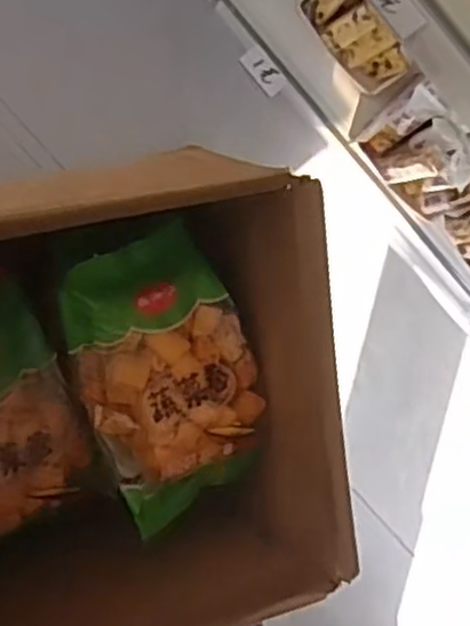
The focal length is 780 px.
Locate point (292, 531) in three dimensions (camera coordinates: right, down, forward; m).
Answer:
(0.033, 0.125, 0.466)

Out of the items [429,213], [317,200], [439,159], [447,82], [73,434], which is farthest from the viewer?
[429,213]

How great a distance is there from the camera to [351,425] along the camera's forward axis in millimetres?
1371

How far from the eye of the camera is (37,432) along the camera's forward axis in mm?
489

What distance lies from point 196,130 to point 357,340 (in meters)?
0.451

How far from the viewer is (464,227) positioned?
3.487 ft

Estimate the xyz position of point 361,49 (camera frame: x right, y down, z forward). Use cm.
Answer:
(17.0, -35.2, 102.4)

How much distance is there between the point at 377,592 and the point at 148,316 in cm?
117.3

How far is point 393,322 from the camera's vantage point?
1322 mm

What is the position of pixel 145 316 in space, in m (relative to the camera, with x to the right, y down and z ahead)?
(-0.050, 0.002, 0.437)

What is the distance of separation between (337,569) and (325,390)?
0.098 meters

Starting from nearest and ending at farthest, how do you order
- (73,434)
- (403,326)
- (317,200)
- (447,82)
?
(317,200), (73,434), (447,82), (403,326)

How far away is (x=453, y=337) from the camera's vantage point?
133.4 cm

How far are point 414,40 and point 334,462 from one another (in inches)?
14.53

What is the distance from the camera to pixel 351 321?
1332mm

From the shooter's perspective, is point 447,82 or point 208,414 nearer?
point 208,414

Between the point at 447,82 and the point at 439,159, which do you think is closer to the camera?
the point at 447,82

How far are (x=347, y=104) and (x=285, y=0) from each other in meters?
0.170

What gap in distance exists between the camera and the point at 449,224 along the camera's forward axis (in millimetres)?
1077

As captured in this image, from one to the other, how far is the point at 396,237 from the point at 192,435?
88.5 centimetres

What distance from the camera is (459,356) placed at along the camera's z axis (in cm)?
134.2

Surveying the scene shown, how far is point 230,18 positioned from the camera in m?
1.074
